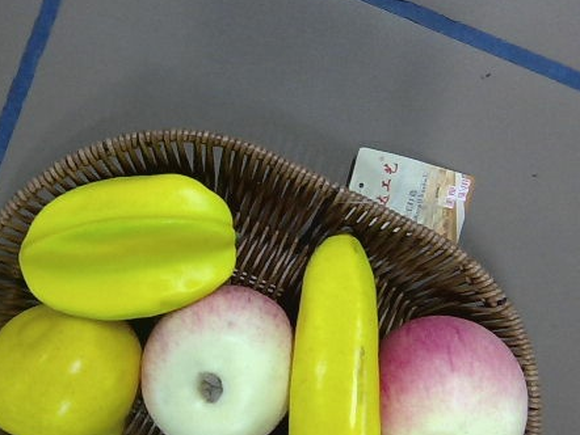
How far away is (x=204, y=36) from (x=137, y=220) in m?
0.126

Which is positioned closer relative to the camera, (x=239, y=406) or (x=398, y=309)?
(x=239, y=406)

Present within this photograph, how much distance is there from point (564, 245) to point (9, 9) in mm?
345

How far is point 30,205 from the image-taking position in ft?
0.980

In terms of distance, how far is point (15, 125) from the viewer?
0.335 metres

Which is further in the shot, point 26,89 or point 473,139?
point 473,139

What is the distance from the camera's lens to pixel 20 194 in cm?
29.4

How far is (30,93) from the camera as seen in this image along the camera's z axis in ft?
1.098

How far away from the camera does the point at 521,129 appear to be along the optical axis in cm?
36.0

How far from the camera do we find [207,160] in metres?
0.309

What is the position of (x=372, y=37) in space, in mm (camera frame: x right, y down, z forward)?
(46, -103, 350)

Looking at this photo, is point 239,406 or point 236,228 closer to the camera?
point 239,406

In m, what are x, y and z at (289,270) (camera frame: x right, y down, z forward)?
(0.000, 0.030, 0.344)

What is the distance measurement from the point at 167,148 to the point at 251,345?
0.106 meters

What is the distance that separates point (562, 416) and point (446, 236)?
0.437 feet

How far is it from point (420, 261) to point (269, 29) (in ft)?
0.505

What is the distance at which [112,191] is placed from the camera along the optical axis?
28.7cm

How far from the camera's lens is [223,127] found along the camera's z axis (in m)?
0.344

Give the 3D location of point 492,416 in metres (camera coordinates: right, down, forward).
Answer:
(0.090, 0.089, 0.273)

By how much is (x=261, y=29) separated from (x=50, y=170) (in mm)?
140

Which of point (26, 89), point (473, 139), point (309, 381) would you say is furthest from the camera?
point (473, 139)

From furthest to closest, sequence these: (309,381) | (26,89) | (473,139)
(473,139) → (26,89) → (309,381)

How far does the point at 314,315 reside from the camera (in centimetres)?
28.1
